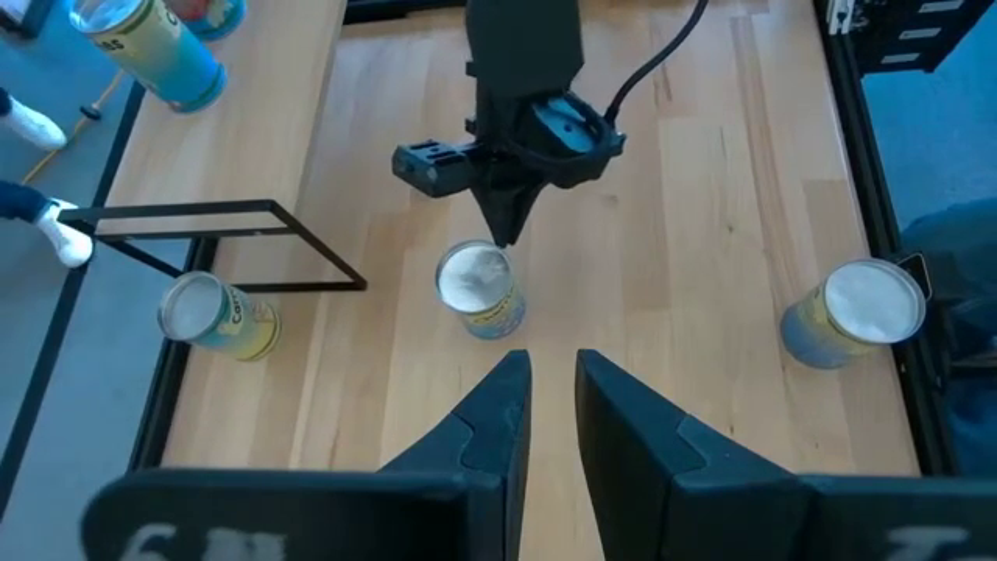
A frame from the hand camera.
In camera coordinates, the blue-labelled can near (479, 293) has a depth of 17 in.
